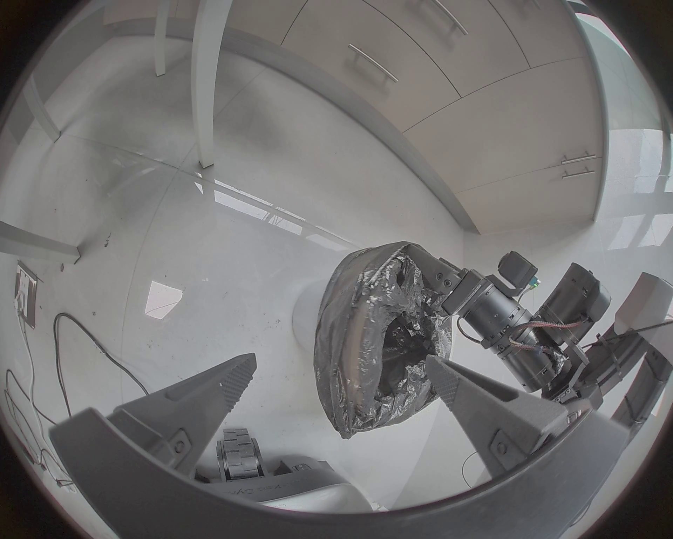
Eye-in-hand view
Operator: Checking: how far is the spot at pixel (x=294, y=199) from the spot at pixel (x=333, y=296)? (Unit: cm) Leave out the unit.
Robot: 28.9
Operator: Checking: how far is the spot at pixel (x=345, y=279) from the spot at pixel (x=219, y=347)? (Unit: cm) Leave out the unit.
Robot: 28.9
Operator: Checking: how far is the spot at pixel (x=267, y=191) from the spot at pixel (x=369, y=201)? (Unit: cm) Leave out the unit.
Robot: 31.2
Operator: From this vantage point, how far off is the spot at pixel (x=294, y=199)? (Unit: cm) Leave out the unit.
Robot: 40.4
